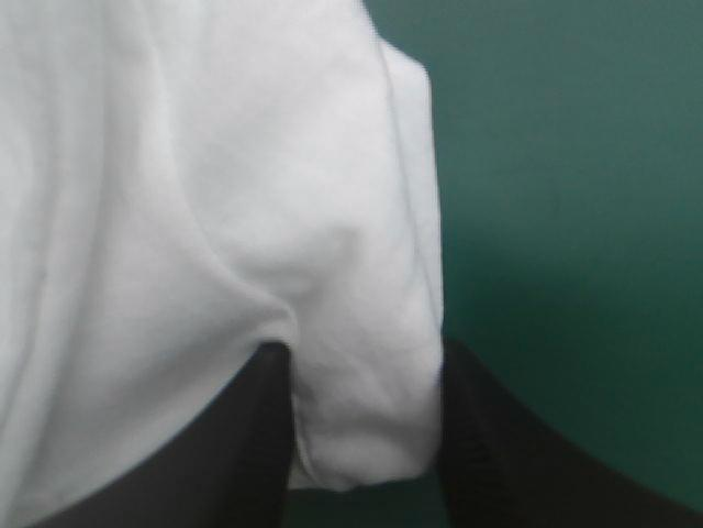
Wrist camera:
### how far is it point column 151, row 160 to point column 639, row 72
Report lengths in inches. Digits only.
3.6

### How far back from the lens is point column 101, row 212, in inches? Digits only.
4.2

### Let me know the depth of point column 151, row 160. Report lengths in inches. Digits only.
4.1

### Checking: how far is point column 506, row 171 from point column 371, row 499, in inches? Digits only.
3.2

